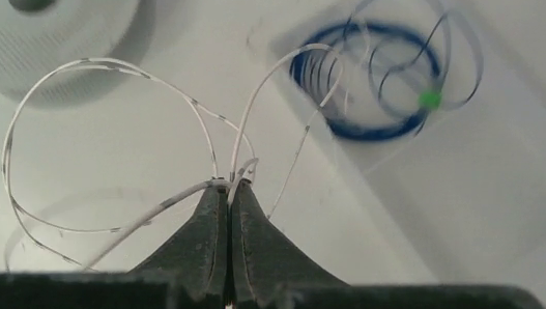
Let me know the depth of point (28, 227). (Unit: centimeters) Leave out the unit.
41.0
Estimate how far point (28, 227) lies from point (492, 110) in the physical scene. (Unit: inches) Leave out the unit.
18.3
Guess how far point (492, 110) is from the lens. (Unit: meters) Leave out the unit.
0.456
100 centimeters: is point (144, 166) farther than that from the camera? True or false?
false
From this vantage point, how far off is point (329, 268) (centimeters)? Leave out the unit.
41.8
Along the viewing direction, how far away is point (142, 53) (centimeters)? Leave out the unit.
45.0
